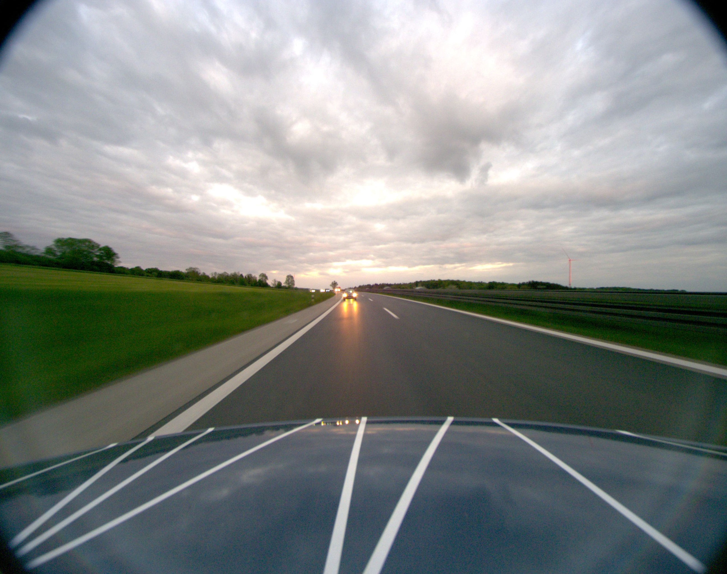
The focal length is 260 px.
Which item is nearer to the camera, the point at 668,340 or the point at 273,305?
the point at 668,340

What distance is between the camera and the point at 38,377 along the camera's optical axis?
4639 mm

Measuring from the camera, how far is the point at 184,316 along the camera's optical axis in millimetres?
11058

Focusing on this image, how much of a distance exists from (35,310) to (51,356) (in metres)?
3.69

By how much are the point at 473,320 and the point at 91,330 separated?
43.9ft

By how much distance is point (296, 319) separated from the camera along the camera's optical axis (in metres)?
14.1

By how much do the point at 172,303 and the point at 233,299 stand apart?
5.98 m

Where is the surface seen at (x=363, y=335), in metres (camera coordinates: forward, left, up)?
(8.79, 0.07, -1.58)

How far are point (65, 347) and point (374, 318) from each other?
36.0 ft

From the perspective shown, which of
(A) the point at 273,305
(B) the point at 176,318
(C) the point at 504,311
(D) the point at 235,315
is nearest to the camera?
(B) the point at 176,318

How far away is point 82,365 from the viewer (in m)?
5.18

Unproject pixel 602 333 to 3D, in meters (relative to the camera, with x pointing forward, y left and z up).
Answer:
(7.31, -6.81, -1.25)

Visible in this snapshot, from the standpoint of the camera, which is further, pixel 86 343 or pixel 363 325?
pixel 363 325

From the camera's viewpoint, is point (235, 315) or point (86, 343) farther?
point (235, 315)

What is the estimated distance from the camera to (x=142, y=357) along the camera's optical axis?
5.63m

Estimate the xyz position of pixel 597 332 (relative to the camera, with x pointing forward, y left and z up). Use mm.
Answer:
(7402, -6747, -1248)

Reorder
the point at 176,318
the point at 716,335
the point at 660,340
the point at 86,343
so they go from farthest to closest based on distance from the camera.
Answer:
the point at 176,318 → the point at 86,343 → the point at 660,340 → the point at 716,335

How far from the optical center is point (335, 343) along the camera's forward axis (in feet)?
25.4

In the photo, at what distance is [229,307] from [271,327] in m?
5.76

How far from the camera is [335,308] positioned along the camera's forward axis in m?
20.4

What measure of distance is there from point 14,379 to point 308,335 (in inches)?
247

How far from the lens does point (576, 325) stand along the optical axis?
334 inches

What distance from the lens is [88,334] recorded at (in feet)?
23.6
